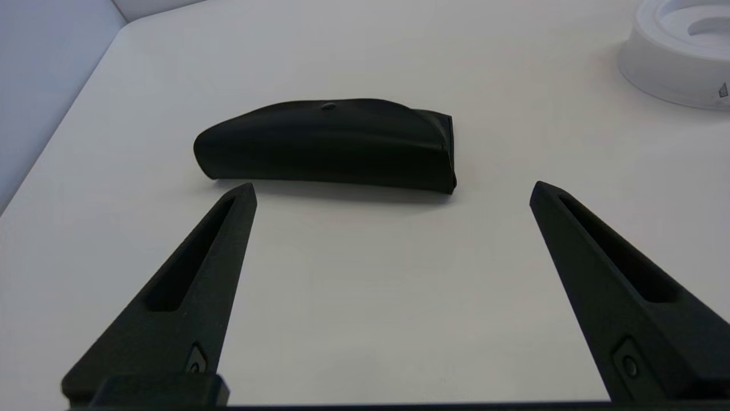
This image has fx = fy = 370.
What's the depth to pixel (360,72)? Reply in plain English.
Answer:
I'd say 34.2 centimeters.
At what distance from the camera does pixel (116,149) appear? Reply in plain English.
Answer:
Estimated at 34.3 centimeters.
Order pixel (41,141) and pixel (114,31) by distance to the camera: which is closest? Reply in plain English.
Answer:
Going with pixel (41,141).
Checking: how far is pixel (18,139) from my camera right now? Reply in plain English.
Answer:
Roughly 35.7 centimeters from the viewpoint.
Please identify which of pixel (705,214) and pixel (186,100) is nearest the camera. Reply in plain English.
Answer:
Going with pixel (705,214).
